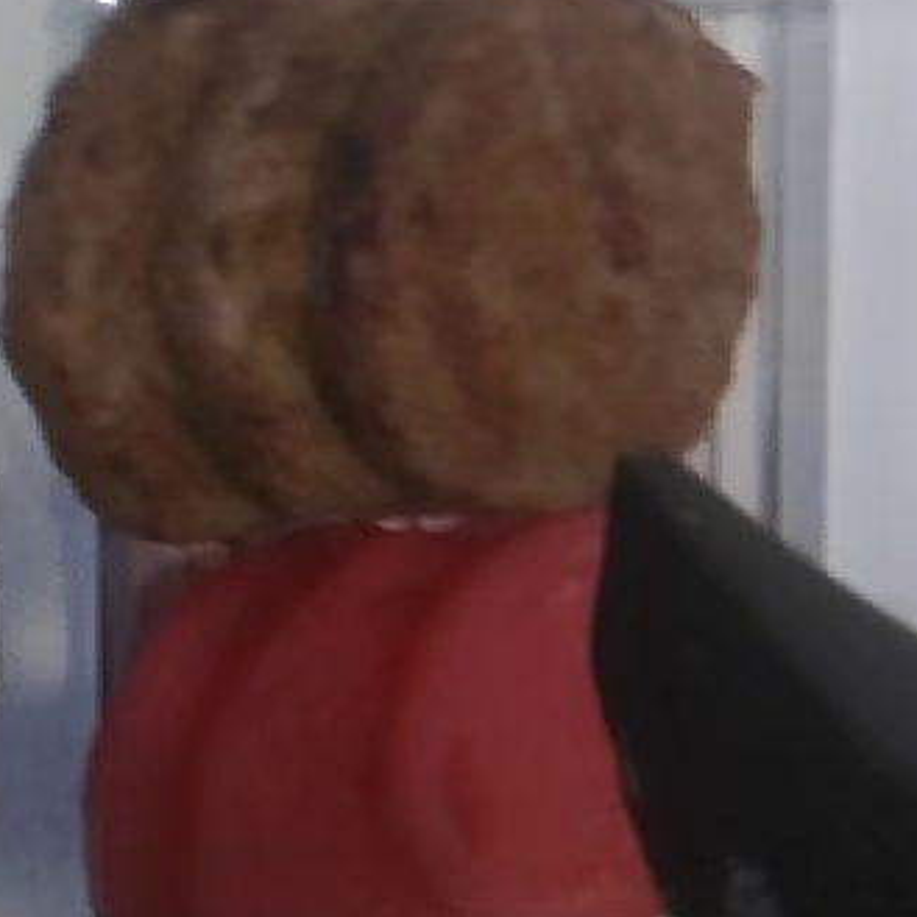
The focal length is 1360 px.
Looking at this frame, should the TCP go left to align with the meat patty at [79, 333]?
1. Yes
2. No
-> 1
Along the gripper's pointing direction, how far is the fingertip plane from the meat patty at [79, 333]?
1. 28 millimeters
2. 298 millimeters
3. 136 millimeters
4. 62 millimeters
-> 4
